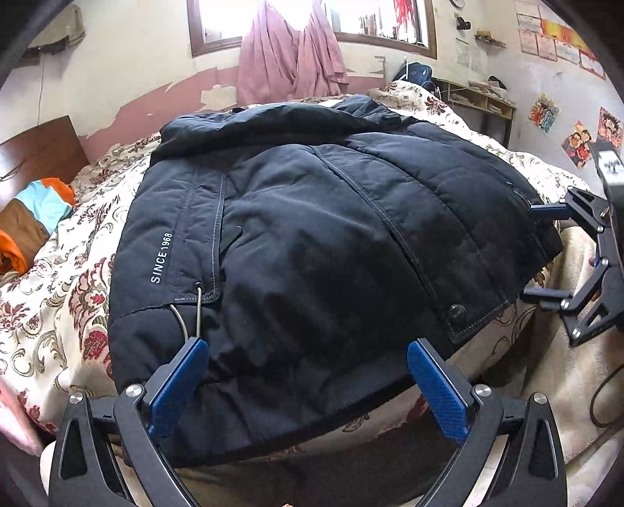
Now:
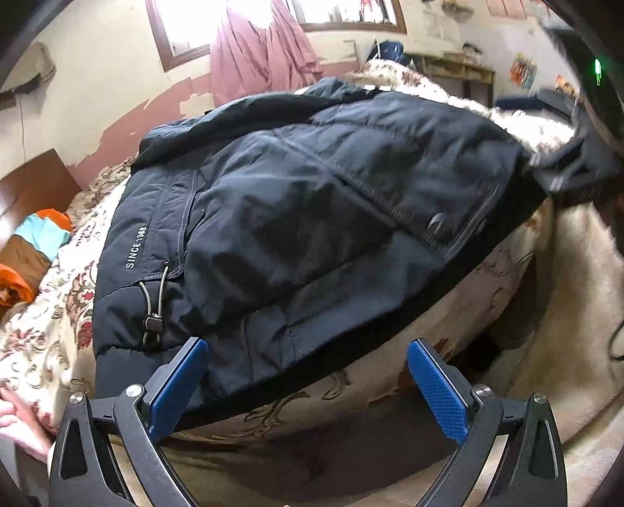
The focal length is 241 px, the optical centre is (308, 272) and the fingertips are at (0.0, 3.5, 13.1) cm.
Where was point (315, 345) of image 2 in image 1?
[357, 398]
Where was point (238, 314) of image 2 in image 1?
[286, 358]
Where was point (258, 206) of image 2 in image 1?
[313, 246]
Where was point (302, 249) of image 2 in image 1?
[352, 305]
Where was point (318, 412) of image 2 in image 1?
[334, 442]
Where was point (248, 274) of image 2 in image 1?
[301, 322]
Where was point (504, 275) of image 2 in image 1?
[508, 325]
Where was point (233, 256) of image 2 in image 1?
[287, 301]
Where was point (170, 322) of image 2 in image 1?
[208, 358]
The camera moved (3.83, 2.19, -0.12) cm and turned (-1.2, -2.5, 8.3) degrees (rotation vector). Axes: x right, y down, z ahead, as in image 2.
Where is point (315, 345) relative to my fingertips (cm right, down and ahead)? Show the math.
Same point in image 1: (357, 398)
Lens distortion: too large to triangulate
Estimated depth ≈ 11.6 cm
Right of the camera ≈ 0.4 cm
Down from the camera ≈ 3.7 cm
From the fingertips = (right, down, depth) - fingertips = (0.4, 3.7, 11.6) - (0.0, 3.5, 13.1) = (0.4, 0.2, -1.5) cm
If I closed now, would that point be between the fingertips? yes
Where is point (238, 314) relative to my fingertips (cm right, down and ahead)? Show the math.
Same point in image 1: (286, 358)
Lens distortion: small
Corrected for the turn = (286, 358) rotated by (1.2, 2.5, -8.3) degrees = (309, 354)
Parallax in x = 309 - 238 = 71 px
Pixels from centre = 309 - 308 = 1 px
Depth = (focal length × move right - pixels from centre × move ahead) / parallax = (241 × 3.83 - 1 × (-0.12)) / 71 = (923.03 - (-0.12)) / 71 = 923.15 / 71 = 13.0 cm
Right of the camera ≈ -3.9 cm
Down from the camera ≈ 2.4 cm
From the fingertips = (right, down, depth) - fingertips = (-3.9, 2.4, 13.0) - (0.0, 3.5, 13.1) = (-3.9, -1.1, -0.1) cm
If I closed now, would that point be between the fingertips? maybe
